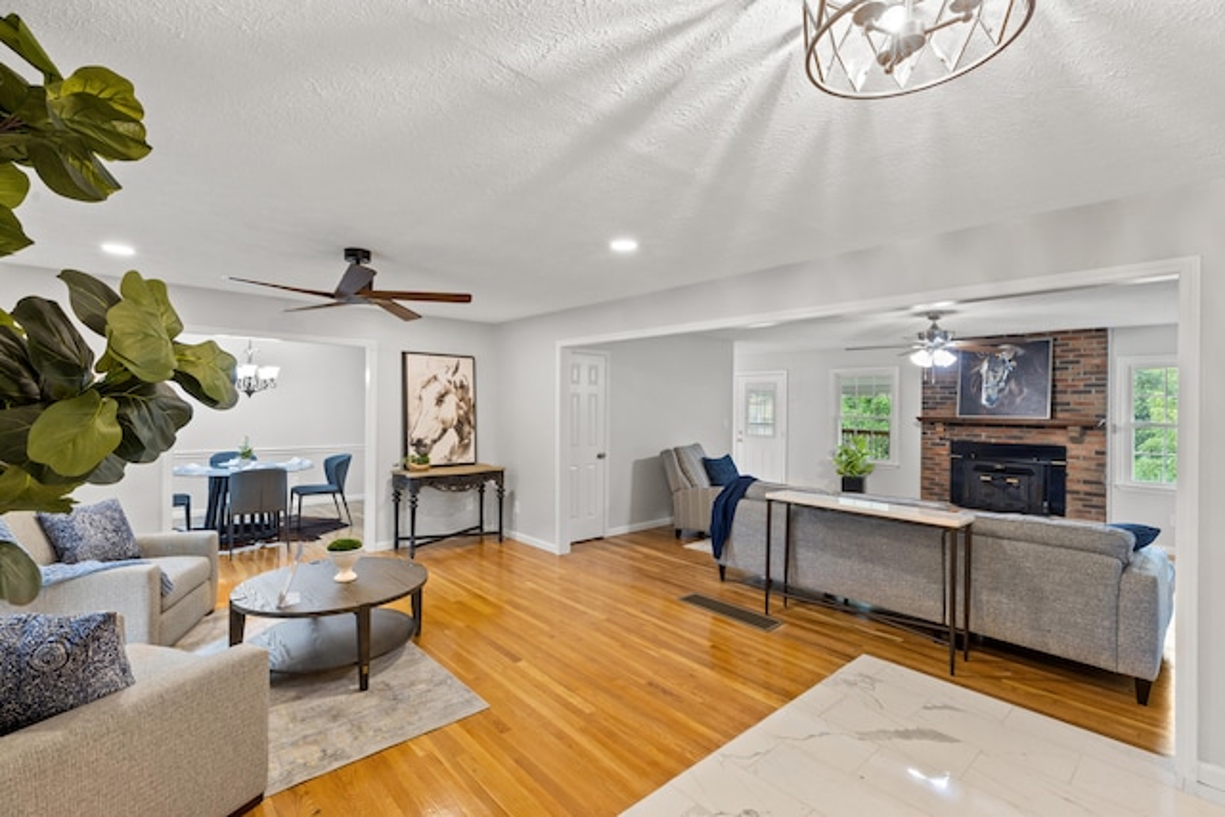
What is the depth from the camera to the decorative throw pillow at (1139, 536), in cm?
321.1
